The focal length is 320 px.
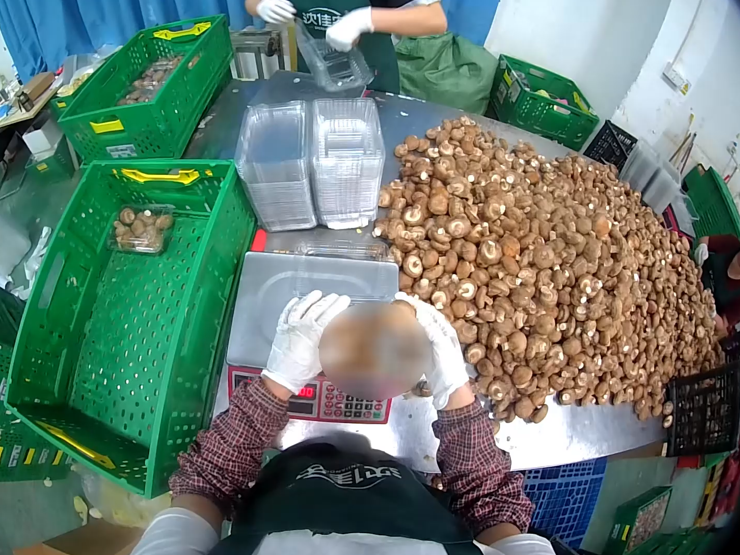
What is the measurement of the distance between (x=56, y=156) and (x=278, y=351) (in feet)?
7.161

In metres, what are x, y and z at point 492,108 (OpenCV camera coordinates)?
(0.723, -0.915, 1.520)

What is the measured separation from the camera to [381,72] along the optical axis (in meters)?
0.869

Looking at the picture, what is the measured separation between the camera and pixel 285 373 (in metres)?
0.393

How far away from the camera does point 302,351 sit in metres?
0.400

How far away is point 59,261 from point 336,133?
64.7 centimetres

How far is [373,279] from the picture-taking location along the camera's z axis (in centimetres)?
58.3

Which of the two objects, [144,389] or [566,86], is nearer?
[144,389]

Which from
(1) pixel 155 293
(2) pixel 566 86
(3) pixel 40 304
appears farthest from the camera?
(2) pixel 566 86

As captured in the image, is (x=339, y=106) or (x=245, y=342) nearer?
(x=245, y=342)

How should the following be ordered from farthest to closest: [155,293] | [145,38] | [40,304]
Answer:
[145,38]
[155,293]
[40,304]

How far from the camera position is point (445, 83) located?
4.589ft

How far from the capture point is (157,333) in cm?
56.0

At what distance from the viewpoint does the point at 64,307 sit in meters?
0.444

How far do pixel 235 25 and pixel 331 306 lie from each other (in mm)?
1703

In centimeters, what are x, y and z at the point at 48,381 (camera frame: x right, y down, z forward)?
(-63.8, 23.7, 37.6)

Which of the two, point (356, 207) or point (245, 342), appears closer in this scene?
point (245, 342)

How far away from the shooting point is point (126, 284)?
23.02 inches

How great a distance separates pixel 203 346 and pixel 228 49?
41.27 inches

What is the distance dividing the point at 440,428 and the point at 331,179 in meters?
0.450

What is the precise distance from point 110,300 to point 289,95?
0.713 m

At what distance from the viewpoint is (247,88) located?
911 millimetres

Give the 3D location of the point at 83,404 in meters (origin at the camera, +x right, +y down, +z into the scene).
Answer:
(-0.608, 0.303, 0.448)
